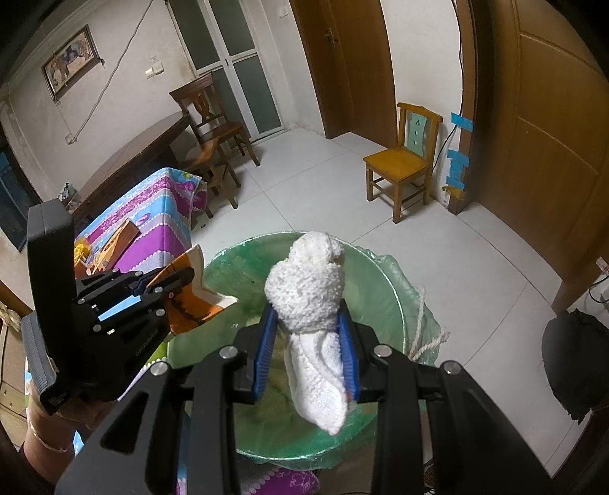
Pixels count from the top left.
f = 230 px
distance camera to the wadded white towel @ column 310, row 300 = 10.7 cm.
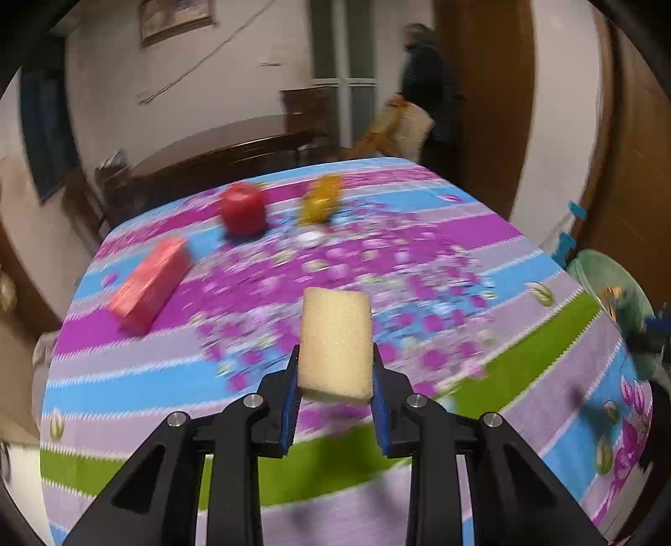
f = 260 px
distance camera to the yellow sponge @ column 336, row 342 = 10.0 cm.
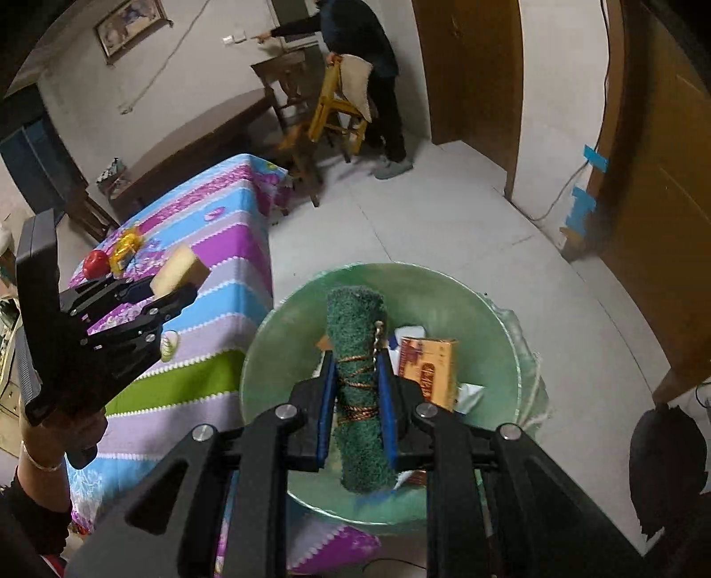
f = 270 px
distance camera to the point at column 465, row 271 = 104.8 cm.
